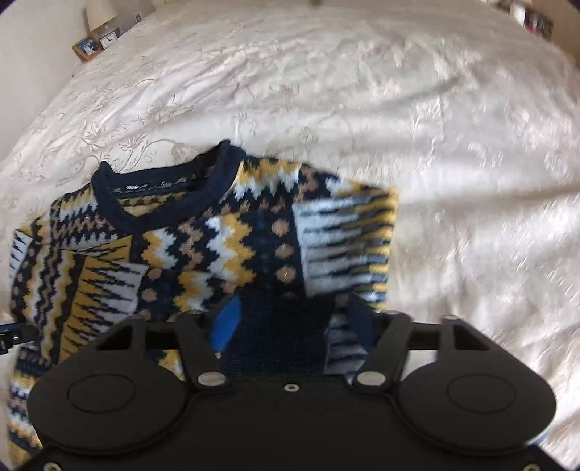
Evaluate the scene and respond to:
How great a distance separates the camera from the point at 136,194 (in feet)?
0.82

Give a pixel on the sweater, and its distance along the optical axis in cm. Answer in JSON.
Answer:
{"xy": [203, 246], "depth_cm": 19.9}

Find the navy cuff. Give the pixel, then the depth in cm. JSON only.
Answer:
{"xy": [275, 326], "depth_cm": 16.4}

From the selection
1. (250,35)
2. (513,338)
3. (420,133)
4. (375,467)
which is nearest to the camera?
(375,467)

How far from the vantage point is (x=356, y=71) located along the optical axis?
32.0 centimetres

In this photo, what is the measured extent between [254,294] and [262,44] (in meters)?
0.47

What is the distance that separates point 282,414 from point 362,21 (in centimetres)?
68.6

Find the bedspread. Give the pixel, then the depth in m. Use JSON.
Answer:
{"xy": [435, 145], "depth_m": 0.231}

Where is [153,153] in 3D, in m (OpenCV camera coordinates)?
(-0.166, -0.103, 0.281)

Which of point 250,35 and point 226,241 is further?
point 250,35

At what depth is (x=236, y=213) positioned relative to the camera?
213mm

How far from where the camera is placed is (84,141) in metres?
0.35

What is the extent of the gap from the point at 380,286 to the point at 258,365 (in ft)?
0.29

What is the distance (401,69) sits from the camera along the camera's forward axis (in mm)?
320

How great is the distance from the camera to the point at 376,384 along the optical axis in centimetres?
5.5

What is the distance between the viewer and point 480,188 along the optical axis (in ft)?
0.65

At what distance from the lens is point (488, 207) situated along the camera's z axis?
0.617 feet

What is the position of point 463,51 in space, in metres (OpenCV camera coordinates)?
(0.333, -0.369, 0.357)

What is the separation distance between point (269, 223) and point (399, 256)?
9.6 centimetres

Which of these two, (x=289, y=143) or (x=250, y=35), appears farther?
(x=250, y=35)
